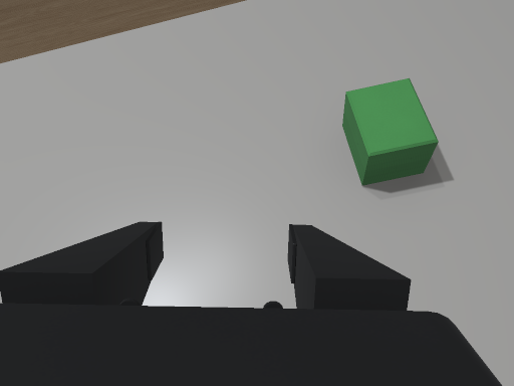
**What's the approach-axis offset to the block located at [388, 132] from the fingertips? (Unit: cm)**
8.7 cm ahead.

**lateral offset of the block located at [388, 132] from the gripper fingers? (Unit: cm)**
Estimate: 9.1 cm to the right.

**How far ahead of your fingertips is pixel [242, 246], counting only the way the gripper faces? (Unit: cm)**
Roughly 8.7 cm.

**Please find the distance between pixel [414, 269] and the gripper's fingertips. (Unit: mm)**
About 133 mm.

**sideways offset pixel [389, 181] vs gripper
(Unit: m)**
For pixel [389, 181]: 0.101 m to the right.

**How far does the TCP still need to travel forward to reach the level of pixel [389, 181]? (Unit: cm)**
10.7 cm or so.

